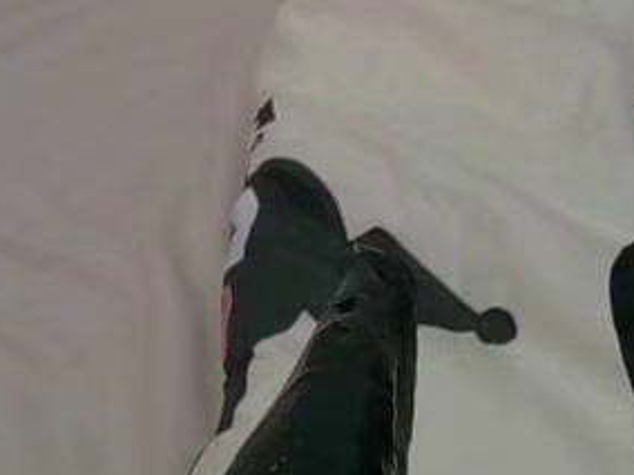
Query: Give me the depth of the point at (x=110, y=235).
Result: 49.4 cm
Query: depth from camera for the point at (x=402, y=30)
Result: 47.8 cm
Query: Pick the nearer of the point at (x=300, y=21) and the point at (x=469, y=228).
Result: The point at (x=469, y=228)
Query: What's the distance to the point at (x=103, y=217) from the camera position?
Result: 50.2 cm
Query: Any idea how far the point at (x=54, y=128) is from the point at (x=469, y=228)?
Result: 29.6 cm
